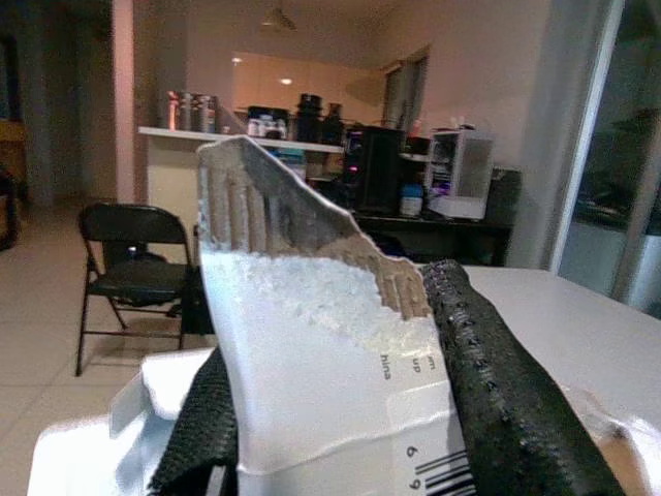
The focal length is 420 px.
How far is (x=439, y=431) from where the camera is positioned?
0.215 ft

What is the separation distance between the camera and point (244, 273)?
64 mm

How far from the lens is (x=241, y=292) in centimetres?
6.3

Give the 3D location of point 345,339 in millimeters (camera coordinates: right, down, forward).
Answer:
(3, 16, 67)

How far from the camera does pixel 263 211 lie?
0.07 m

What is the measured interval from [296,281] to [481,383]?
0.03m

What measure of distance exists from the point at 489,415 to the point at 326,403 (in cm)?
2.4

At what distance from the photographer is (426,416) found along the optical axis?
6.6cm

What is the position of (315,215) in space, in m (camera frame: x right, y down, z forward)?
(-0.002, -0.005, 0.073)

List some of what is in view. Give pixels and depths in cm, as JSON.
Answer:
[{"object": "barcode", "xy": [444, 475], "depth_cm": 6.3}]

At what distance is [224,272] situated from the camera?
6.4cm

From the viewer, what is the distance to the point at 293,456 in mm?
60

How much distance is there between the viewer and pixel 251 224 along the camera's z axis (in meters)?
0.07

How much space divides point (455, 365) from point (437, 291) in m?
0.02
